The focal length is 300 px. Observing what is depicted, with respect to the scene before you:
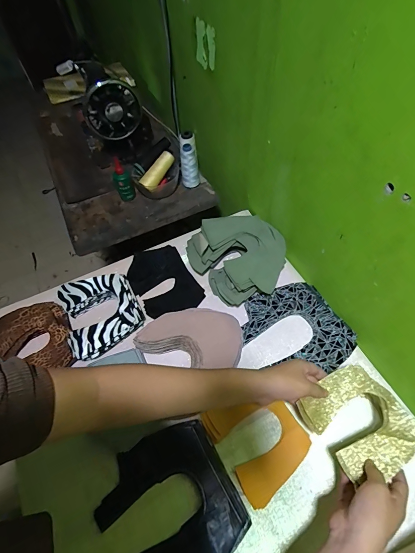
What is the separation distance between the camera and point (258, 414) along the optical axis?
498 millimetres

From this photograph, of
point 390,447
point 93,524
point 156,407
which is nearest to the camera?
point 156,407

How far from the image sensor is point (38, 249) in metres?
1.680

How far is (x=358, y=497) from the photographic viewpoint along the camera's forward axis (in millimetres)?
322

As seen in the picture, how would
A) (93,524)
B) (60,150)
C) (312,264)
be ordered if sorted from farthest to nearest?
(60,150) > (312,264) > (93,524)

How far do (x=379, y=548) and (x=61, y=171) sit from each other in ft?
3.327

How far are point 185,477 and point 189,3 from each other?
86.7 cm

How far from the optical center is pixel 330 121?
1.337ft

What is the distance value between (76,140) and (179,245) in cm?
56.2

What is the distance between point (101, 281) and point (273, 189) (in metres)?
0.404

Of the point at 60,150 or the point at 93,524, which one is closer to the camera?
the point at 93,524

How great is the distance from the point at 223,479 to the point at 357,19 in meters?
0.598

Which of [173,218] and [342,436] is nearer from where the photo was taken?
[342,436]

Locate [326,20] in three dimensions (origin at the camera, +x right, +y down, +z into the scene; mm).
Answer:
(139, -300, 348)

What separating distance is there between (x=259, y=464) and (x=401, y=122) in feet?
1.612

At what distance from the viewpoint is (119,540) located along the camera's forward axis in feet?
1.359

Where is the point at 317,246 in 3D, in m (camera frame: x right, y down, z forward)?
(0.200, -0.054, 0.543)

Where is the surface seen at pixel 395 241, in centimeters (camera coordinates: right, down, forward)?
(24.1, -4.5, 38.3)

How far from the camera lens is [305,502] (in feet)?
1.410

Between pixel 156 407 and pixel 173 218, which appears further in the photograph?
pixel 173 218

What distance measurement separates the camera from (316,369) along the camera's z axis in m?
0.442

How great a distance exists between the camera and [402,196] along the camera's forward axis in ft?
1.151

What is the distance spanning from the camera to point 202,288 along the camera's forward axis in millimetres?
634
